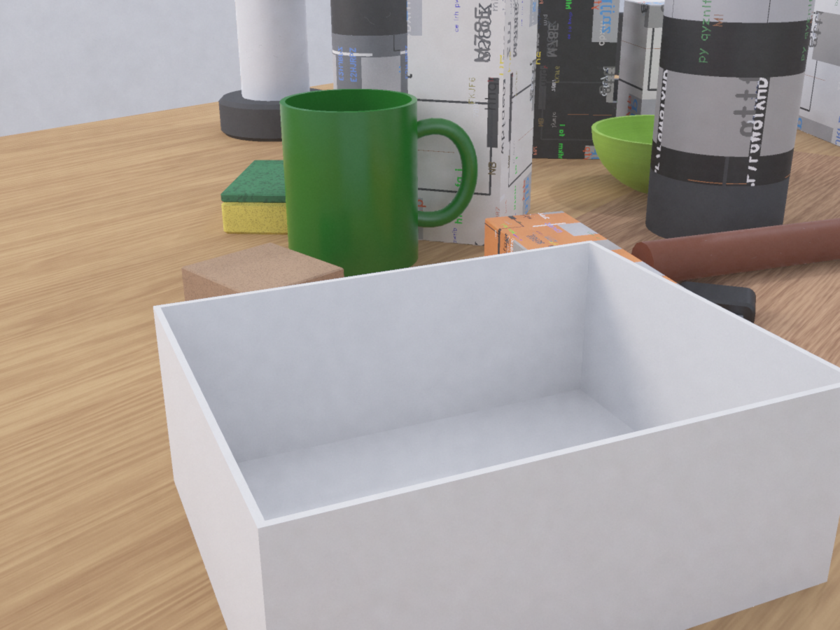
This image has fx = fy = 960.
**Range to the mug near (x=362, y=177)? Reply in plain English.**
It's roughly 53.4 cm from the lens.

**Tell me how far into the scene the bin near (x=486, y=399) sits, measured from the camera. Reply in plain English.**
I'd say 39.9 cm.

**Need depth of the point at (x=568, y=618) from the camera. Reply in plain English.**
The depth is 25.8 cm.

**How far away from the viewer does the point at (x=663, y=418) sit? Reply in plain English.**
Estimated at 36.3 cm.

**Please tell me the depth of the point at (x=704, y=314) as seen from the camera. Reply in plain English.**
It's about 33.1 cm away.

